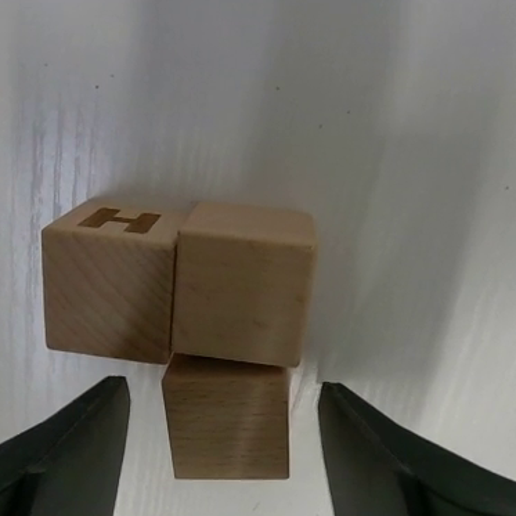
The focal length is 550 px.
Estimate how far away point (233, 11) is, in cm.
12.1
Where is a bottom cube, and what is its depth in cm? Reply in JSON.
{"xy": [226, 406], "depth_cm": 12.9}
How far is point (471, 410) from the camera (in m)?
0.155
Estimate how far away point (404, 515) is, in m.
0.079
